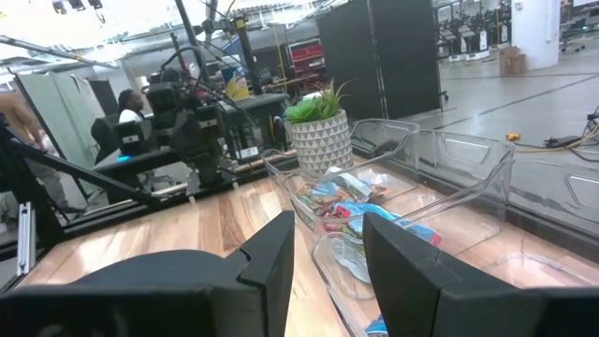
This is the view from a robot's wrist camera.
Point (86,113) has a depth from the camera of 4.3 m.
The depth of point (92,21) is 4.2 m.
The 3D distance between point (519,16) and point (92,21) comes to 6.3 m.
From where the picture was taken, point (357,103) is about 4.6 m away.
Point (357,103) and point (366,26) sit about 1.1 m from each other.
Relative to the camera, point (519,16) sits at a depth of 4.7 m.
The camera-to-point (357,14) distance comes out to 4.1 m.
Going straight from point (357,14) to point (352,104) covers 1.2 m.
